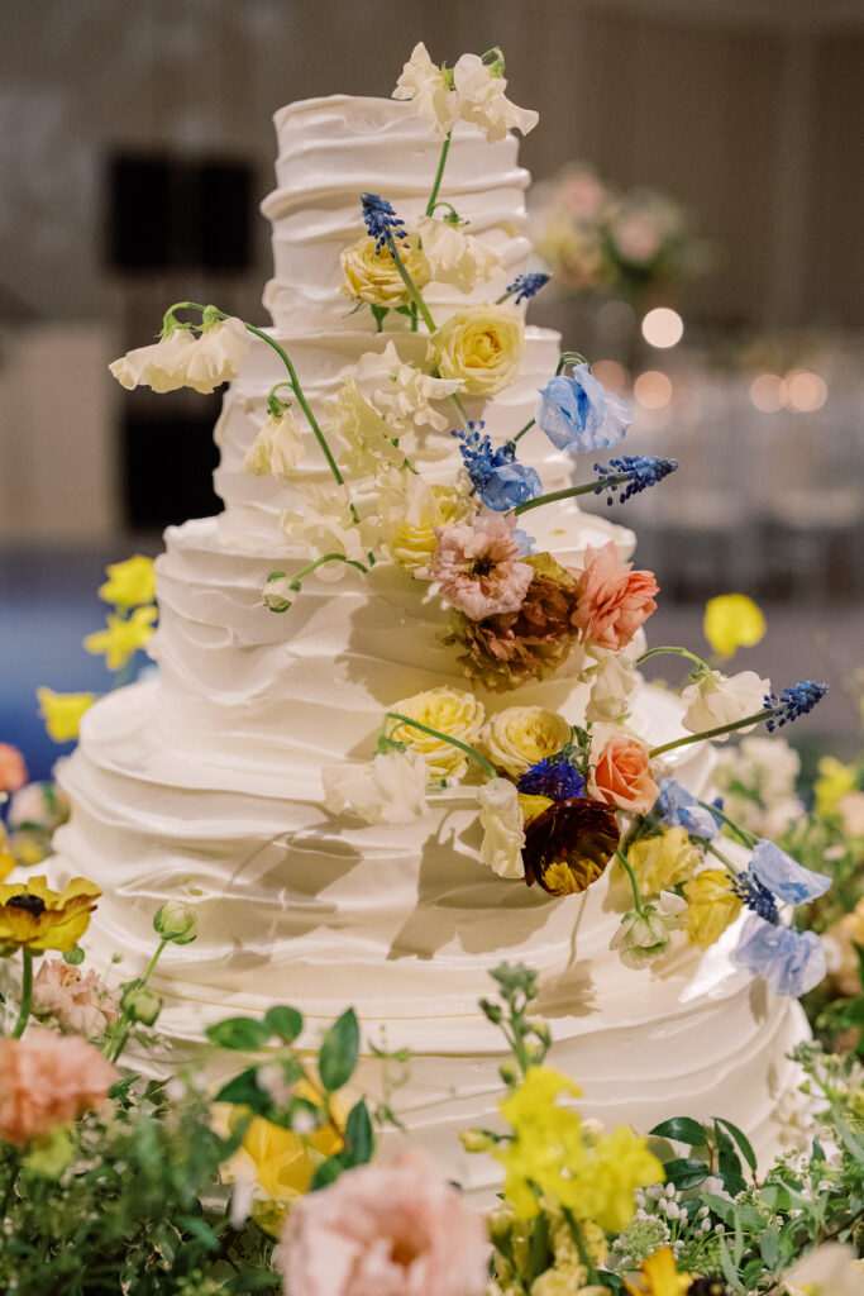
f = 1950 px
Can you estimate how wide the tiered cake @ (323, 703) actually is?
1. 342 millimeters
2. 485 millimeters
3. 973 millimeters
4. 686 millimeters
1
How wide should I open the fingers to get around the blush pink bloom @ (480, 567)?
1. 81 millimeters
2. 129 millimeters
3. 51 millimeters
3
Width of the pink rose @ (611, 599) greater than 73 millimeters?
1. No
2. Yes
1
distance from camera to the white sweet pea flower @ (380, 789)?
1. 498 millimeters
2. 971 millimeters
2
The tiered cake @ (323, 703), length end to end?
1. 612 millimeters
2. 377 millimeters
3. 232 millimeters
1
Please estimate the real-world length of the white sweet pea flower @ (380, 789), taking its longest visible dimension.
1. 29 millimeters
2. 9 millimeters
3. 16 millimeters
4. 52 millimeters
4
